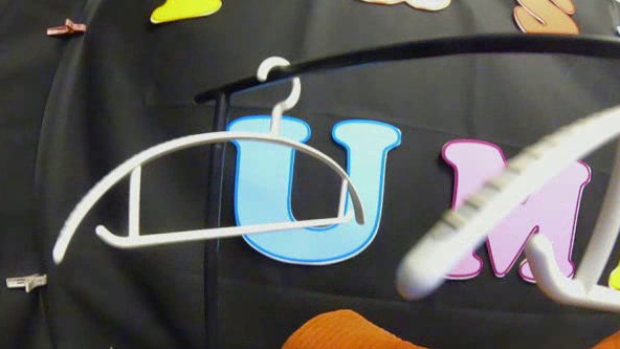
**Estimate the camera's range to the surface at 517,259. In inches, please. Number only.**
21.8

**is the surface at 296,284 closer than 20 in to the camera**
no

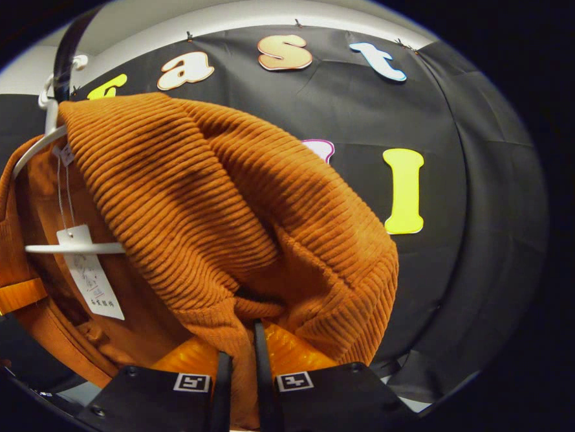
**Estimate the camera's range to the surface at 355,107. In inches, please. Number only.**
21.7

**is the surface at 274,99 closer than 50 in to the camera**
yes

